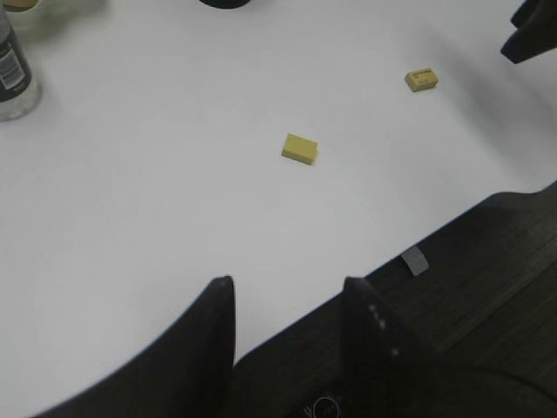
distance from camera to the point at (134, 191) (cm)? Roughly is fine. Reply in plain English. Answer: Roughly 37 centimeters from the viewpoint.
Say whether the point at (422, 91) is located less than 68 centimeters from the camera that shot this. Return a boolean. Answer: True
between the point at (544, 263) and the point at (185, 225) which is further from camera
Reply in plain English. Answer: The point at (544, 263) is farther.
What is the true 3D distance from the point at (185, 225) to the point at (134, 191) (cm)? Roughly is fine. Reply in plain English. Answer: 5 centimeters
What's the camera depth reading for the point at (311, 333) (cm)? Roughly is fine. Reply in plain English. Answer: Depth: 103 centimeters.
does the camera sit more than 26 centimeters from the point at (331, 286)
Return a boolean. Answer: True
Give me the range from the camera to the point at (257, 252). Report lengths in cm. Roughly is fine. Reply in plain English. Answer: I'd say 36 centimeters.
